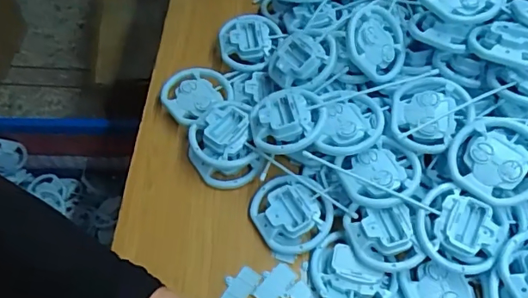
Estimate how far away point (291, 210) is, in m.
0.589
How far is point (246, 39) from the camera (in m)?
0.715
